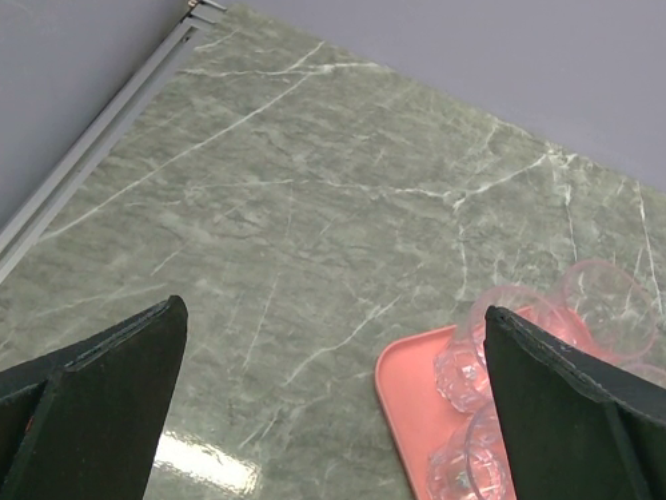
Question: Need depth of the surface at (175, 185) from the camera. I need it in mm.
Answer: 476 millimeters

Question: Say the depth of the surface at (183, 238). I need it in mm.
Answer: 450 millimeters

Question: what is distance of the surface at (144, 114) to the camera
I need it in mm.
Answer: 507 millimeters

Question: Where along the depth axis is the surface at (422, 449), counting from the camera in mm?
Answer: 400 millimeters

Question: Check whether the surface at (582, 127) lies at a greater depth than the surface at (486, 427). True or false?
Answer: True

